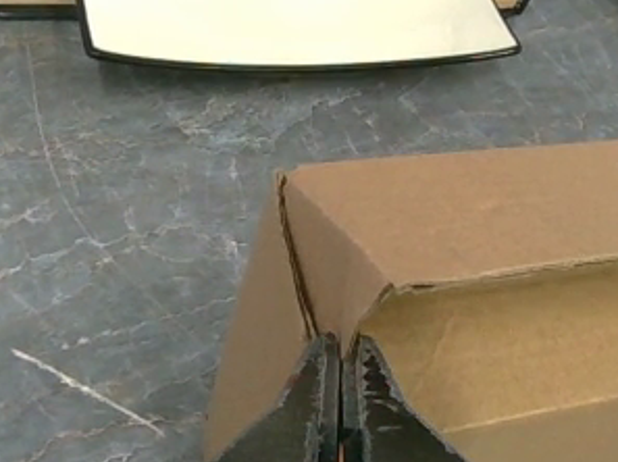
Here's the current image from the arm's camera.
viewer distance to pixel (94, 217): 36 centimetres
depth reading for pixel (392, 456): 9 centimetres
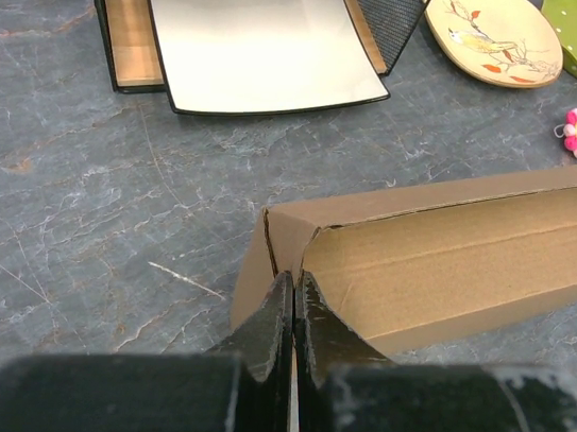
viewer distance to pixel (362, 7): 51 centimetres
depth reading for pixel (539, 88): 54 centimetres
